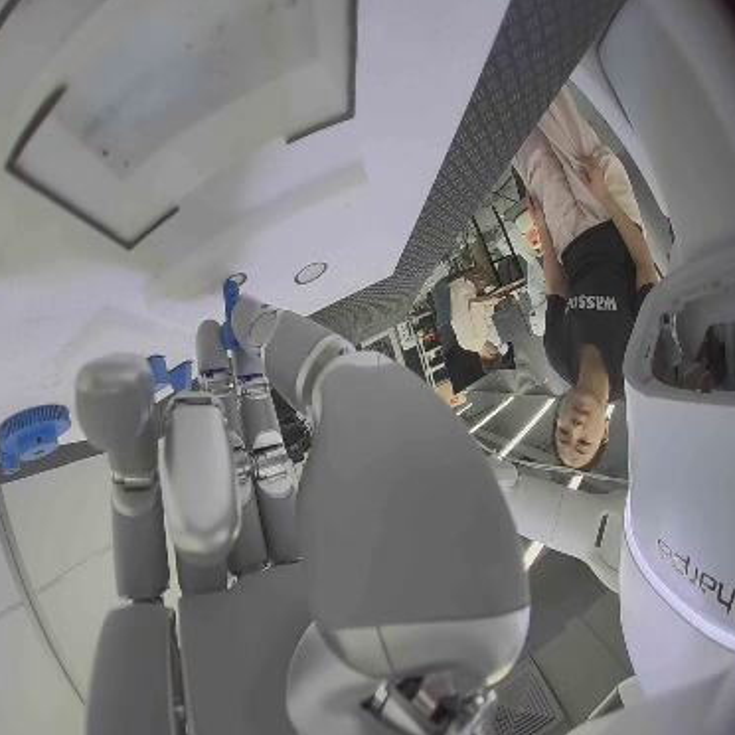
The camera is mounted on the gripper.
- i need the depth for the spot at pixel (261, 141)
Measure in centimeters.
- 5.2 centimeters.
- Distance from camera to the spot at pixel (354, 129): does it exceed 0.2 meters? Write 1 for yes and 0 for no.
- 0
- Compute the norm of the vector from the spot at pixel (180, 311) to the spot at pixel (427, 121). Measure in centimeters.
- 14.1 centimeters.
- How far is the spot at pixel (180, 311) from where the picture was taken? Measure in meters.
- 0.117 meters.
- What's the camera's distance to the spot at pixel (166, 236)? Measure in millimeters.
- 72 millimeters.
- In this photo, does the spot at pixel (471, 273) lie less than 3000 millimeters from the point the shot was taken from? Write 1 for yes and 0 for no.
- 1
